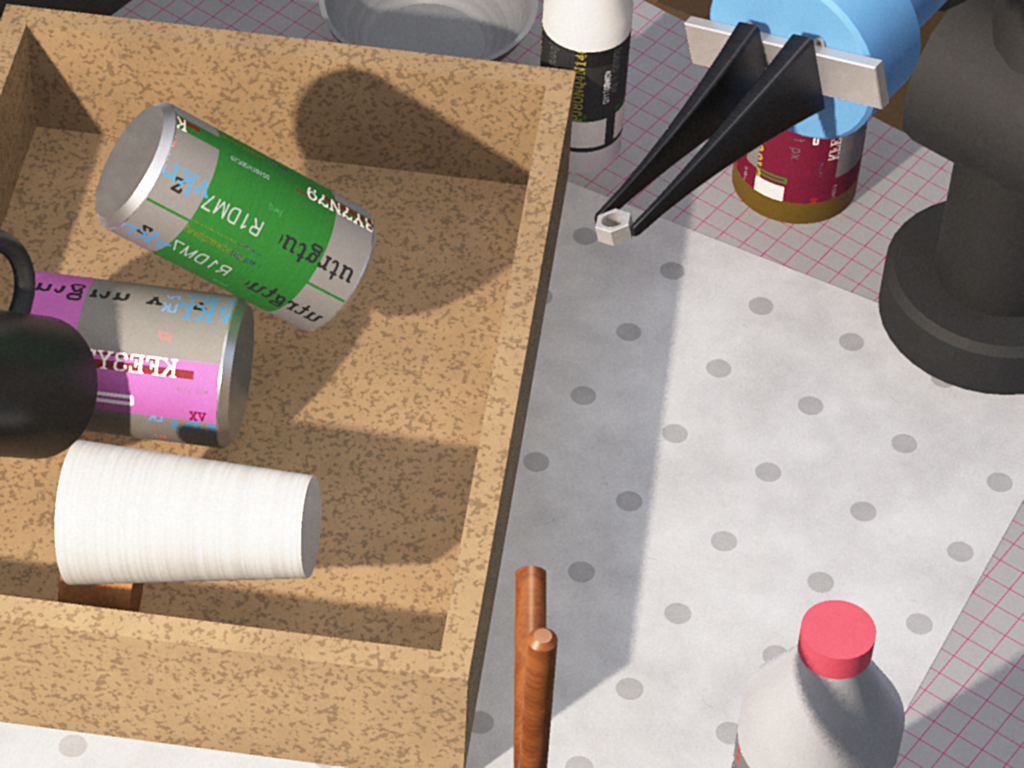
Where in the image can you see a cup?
(181,519)

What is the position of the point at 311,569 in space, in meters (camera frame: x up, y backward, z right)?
(-0.083, -1.394, -0.090)

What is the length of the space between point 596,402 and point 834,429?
0.391 feet

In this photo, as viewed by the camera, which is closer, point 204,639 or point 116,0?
point 204,639

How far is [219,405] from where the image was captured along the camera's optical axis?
1.468 metres

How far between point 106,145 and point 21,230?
7.7 cm

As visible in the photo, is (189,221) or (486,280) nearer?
(189,221)

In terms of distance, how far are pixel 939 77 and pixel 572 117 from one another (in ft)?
0.780

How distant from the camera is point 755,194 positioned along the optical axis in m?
1.642

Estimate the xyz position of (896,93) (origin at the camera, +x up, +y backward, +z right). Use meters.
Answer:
(0.268, -2.870, 0.355)

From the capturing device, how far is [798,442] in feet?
5.046

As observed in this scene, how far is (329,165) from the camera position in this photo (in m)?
1.656

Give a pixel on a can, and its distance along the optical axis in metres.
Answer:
(159, 356), 1.465 metres

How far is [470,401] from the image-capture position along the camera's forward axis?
1.544 meters

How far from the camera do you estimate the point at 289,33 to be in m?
1.732

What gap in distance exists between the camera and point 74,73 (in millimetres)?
1635

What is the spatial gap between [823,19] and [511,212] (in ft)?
1.463

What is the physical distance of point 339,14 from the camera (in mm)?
1715

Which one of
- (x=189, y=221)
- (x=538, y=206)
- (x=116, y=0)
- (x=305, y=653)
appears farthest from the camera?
(x=116, y=0)
